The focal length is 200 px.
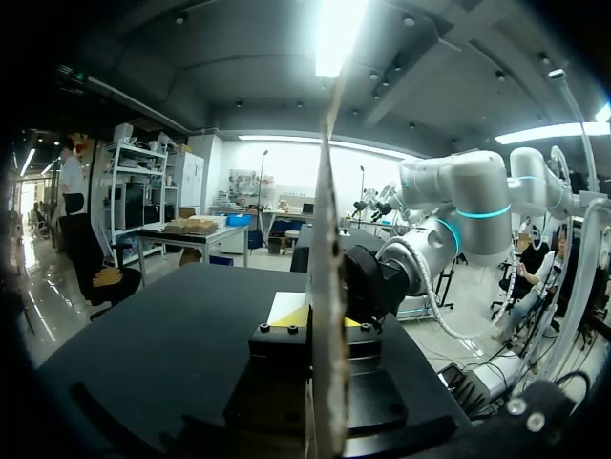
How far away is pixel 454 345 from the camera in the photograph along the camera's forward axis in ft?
3.979

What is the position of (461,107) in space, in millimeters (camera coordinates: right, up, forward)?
(2850, 2502, 2490)

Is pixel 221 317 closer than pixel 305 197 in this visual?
Yes

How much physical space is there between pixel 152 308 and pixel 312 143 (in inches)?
188.19

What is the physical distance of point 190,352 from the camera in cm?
25.7

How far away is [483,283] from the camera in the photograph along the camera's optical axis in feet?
8.587

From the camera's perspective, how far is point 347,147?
4.552 m

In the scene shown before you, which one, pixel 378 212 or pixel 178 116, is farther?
pixel 178 116

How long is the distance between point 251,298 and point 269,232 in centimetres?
359.6

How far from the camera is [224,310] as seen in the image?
1.374ft

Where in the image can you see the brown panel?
(325,239)

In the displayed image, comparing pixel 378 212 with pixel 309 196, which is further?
pixel 309 196

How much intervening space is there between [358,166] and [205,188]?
3562 mm

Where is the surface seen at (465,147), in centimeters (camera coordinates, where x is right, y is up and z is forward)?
(385.9, 227.4, 369.4)

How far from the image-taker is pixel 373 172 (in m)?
4.673

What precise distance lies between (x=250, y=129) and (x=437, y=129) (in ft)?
14.756

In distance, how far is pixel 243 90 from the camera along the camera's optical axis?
3.089 meters

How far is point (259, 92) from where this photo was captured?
10.508ft
